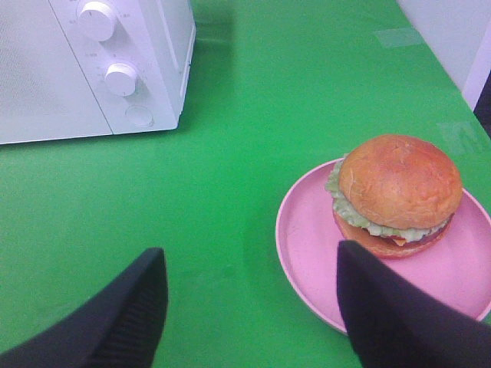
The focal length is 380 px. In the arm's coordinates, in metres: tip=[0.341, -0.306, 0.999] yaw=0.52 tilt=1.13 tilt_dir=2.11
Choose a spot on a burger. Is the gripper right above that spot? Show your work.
Burger: pixel (395, 193)
Going straight down, the gripper lands: below the picture
Offset right in the picture: about 0.128 m
Offset up in the picture: about 0.154 m
Picture right, in the arm's axes = (cos(yaw), sin(yaw)) = (cos(0.52), sin(0.52)) = (0.868, 0.497)
Picture up, in the arm's axes = (-sin(yaw), cos(yaw)) = (-0.497, 0.868)
Move = offset right * picture right + offset up * picture up = 0.128 * (0.868, 0.497) + 0.154 * (-0.497, 0.868) = (0.035, 0.197) m
New position = tip + move = (0.341, -0.306) + (0.035, 0.197) = (0.376, -0.109) m
Length of the move = sqrt(0.035^2 + 0.197^2) = 0.200 m
Lined up (within 0.02 m)? 0.200 >= 0.02, so no
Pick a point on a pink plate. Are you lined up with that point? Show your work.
Pink plate: pixel (307, 245)
Going straight down, the gripper lands: below the picture
Offset right in the picture: about 0.061 m
Offset up in the picture: about 0.160 m
Picture right, in the arm's axes = (cos(yaw), sin(yaw)) = (cos(0.52), sin(0.52)) = (0.868, 0.497)
Picture up, in the arm's axes = (-sin(yaw), cos(yaw)) = (-0.497, 0.868)
Move = offset right * picture right + offset up * picture up = 0.061 * (0.868, 0.497) + 0.160 * (-0.497, 0.868) = (-0.027, 0.169) m
New position = tip + move = (0.341, -0.306) + (-0.027, 0.169) = (0.314, -0.137) m
Length of the move = sqrt((-0.027)^2 + 0.169^2) = 0.171 m
Lined up (within 0.02 m)? 0.171 >= 0.02, so no
